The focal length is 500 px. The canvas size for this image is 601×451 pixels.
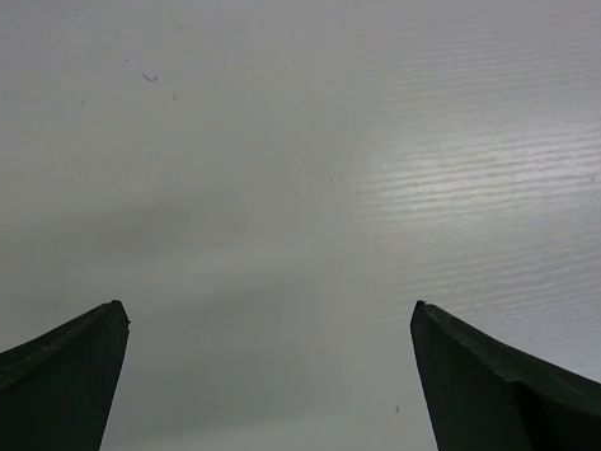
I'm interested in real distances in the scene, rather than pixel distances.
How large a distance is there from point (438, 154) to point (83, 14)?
20.2cm

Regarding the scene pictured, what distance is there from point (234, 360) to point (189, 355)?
2.5 cm

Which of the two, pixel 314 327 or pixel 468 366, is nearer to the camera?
pixel 468 366

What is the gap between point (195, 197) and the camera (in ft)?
0.877

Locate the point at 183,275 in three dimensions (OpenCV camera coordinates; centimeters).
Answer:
(-6.4, 2.7, 26.8)

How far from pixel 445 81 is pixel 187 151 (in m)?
0.141

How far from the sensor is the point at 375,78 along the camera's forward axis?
0.872ft

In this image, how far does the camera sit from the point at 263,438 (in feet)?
0.885

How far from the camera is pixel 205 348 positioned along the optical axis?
269 mm

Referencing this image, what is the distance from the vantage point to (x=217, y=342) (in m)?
0.269

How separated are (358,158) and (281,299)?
0.282 ft

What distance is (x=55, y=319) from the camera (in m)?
0.269

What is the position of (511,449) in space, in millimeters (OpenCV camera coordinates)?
(36, 39, 84)

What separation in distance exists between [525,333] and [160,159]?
0.714ft

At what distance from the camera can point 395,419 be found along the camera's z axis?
269 mm

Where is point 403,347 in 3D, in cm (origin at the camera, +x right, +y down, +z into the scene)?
(5.6, 6.6, 26.8)

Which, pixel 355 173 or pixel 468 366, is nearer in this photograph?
pixel 468 366

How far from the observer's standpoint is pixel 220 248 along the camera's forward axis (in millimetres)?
268

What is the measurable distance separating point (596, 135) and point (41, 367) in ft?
0.912

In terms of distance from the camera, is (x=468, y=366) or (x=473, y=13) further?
(x=473, y=13)

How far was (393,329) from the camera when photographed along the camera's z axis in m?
0.268
